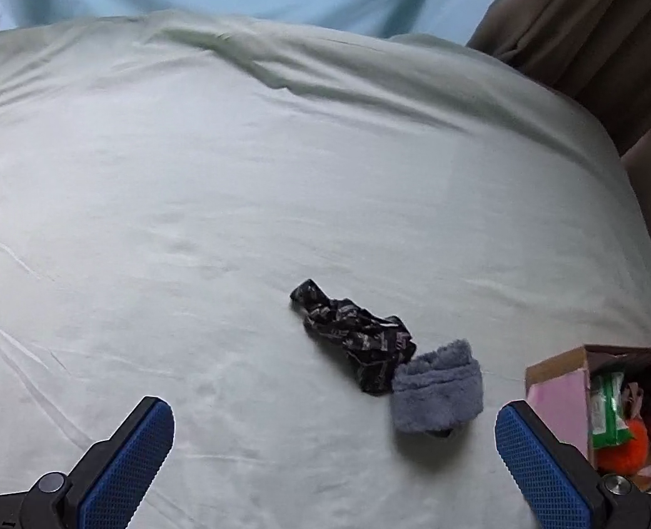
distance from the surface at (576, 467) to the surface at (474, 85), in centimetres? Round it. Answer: The distance is about 68 centimetres.
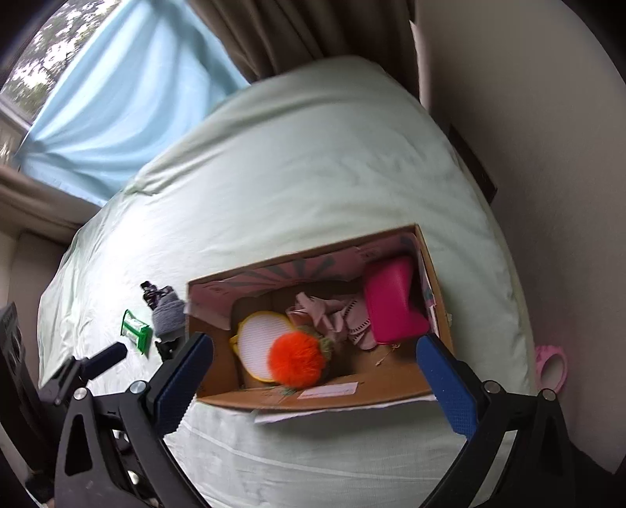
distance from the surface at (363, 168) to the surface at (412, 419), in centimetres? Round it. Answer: The distance is about 39 centimetres.
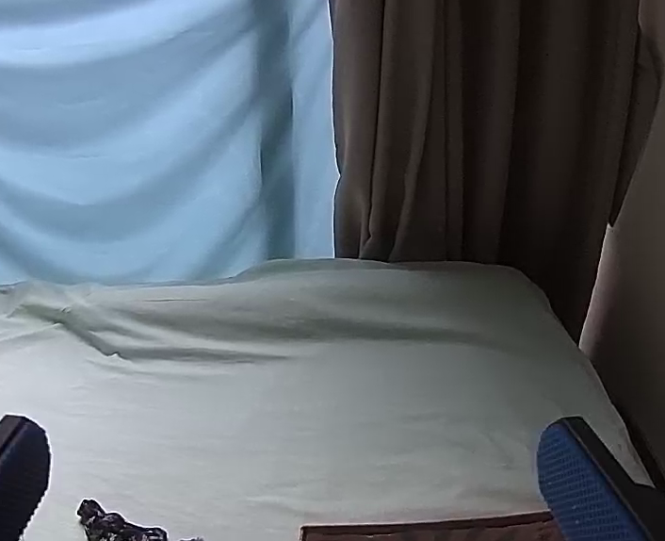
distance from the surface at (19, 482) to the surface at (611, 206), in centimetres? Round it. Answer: The distance is about 109 centimetres.
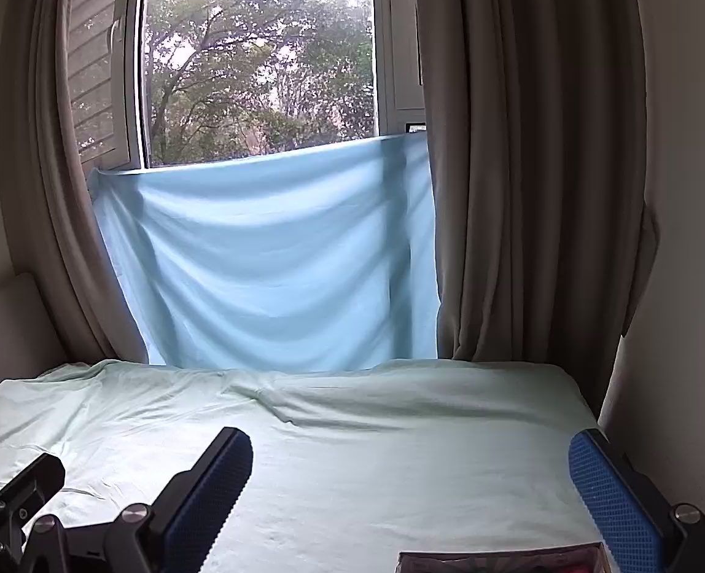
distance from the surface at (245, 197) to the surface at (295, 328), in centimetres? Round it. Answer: The distance is about 46 centimetres.
